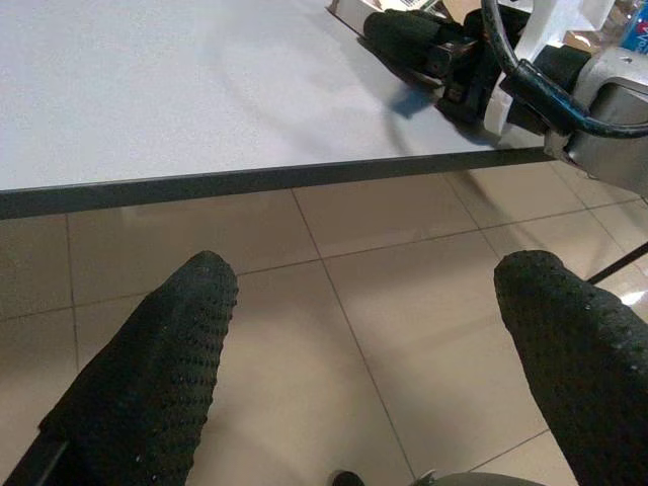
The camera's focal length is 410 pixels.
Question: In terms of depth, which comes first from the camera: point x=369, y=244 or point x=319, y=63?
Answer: Point x=319, y=63.

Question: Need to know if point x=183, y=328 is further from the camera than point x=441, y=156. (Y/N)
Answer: N.

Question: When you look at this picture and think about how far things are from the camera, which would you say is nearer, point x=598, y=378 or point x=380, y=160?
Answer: Point x=598, y=378.

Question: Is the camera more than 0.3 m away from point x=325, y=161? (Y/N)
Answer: N.

